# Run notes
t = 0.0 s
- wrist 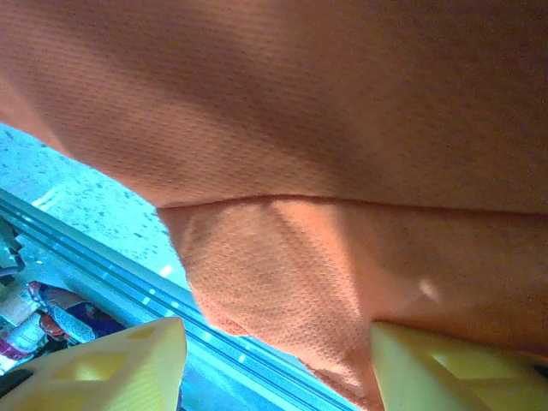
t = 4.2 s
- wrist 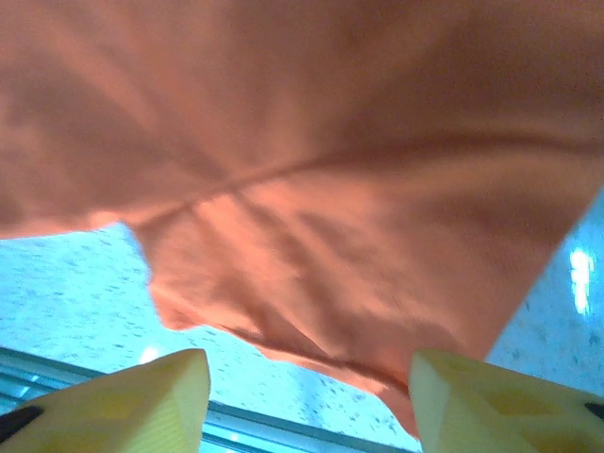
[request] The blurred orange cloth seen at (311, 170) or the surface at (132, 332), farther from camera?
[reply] the surface at (132, 332)
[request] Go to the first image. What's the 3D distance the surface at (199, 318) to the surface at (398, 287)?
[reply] 12.9 cm
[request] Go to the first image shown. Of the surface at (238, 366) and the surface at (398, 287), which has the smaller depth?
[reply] the surface at (398, 287)
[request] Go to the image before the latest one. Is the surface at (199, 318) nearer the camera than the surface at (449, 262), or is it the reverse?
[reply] the surface at (449, 262)
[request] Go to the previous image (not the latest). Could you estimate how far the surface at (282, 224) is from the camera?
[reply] 7.7 cm
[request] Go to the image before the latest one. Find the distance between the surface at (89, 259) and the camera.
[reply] 22.6 cm
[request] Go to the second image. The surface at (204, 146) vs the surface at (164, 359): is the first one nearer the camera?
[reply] no
